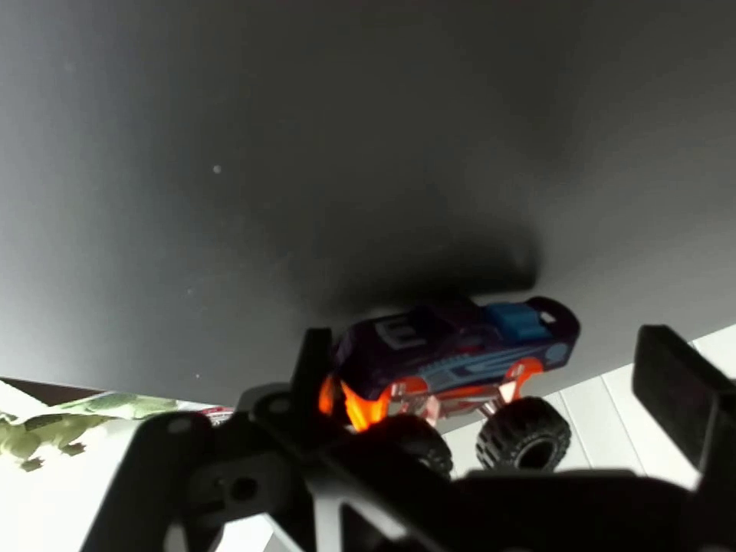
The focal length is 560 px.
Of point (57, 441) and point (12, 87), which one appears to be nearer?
point (12, 87)

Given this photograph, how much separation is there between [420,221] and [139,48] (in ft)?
0.223

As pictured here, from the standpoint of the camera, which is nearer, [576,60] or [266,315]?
[576,60]

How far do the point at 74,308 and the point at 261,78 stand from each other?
0.242 ft

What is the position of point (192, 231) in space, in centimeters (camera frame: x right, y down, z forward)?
(-3.4, -0.9, 10.8)

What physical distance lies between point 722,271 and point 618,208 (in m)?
0.091

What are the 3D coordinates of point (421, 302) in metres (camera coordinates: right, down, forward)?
(0.015, 0.008, 0.162)

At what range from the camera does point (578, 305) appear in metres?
0.196

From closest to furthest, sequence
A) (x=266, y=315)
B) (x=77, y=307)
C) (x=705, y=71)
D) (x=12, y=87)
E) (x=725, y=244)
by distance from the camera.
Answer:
1. (x=12, y=87)
2. (x=705, y=71)
3. (x=77, y=307)
4. (x=266, y=315)
5. (x=725, y=244)

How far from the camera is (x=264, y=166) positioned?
0.097 metres

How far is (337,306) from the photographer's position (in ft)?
0.501

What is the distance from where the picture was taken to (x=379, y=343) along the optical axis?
146 millimetres

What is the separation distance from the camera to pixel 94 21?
6.8 cm

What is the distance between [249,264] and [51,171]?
0.045m

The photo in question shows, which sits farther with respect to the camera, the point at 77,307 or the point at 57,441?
the point at 57,441

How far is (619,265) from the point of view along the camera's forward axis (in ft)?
0.562

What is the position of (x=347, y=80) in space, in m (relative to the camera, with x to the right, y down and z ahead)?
(-0.003, -0.029, 0.084)

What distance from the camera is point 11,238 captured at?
99 millimetres

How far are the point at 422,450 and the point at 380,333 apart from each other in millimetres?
31

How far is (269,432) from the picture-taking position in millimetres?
108

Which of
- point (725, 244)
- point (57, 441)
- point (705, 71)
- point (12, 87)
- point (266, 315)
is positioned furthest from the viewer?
point (57, 441)

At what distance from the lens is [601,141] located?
0.112m

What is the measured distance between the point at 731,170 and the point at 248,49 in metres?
0.119
